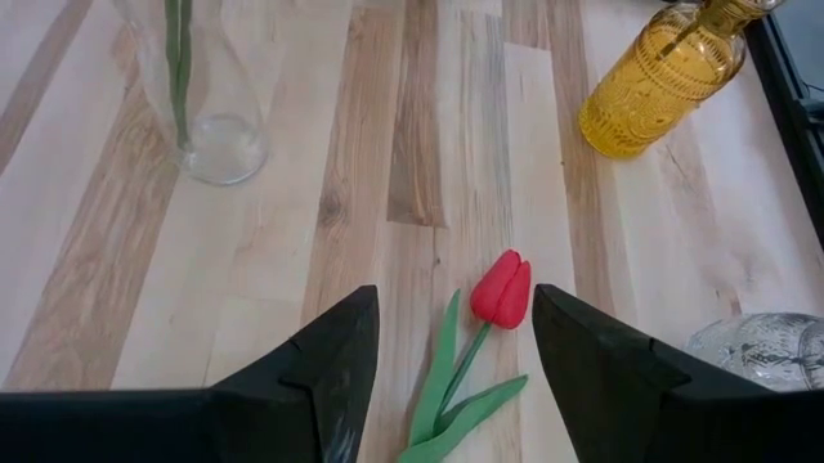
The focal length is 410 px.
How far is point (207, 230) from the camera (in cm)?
24.9
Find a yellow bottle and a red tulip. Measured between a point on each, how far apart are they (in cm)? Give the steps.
Yellow bottle: pixel (683, 59), depth ≈ 25.2 cm
Red tulip: pixel (498, 300), depth ≈ 23.5 cm
Difference in the image plane ≈ 18.7 cm
Depth difference = 25.2 - 23.5 = 1.7 cm
Distance = √(difference in the image plane² + depth difference²) = √(18.7² + 1.7²) = 18.8 cm
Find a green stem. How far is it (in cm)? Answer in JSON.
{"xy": [461, 371], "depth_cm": 24.0}
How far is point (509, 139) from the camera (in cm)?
32.2
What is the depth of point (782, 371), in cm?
20.3
